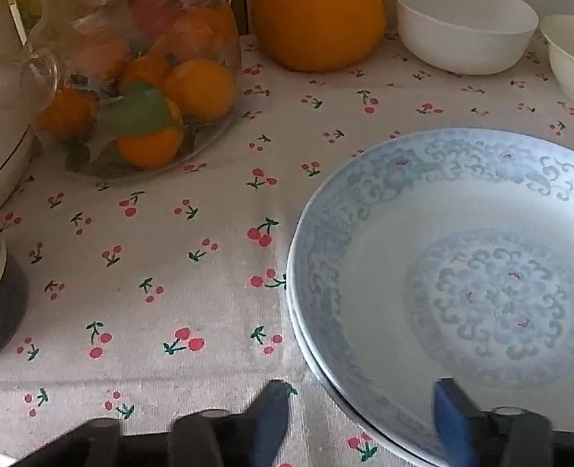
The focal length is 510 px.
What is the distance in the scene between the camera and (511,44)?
0.303 metres

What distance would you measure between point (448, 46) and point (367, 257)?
185 millimetres

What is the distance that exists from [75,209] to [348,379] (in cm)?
17.9

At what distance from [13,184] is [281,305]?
7.16 inches

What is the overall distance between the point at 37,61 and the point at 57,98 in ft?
0.102

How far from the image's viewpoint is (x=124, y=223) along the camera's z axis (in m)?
0.248

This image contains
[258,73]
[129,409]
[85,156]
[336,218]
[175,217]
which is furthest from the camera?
[258,73]

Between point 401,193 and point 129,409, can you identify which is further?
point 401,193

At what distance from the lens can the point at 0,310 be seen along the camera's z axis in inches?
7.91

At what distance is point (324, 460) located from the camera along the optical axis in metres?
0.165

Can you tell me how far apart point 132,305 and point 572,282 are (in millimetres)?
191

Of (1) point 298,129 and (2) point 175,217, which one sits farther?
(1) point 298,129

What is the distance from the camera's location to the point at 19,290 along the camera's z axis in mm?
218

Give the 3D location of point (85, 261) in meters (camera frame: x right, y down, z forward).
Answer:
(-0.099, 0.012, 0.235)

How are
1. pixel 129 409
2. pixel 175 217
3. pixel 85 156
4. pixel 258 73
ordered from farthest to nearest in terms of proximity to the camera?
pixel 258 73 → pixel 85 156 → pixel 175 217 → pixel 129 409

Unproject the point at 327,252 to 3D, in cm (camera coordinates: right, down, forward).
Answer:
(1.6, 0.8, 20.2)

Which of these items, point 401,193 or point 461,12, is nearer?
point 401,193

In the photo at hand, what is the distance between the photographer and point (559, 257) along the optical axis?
0.663 feet

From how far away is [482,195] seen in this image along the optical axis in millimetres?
230

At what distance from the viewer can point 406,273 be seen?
20.4 centimetres

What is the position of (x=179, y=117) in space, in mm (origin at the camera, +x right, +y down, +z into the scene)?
(-59, -62, 266)

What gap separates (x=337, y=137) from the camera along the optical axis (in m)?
0.291

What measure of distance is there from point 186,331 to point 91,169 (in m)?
0.127
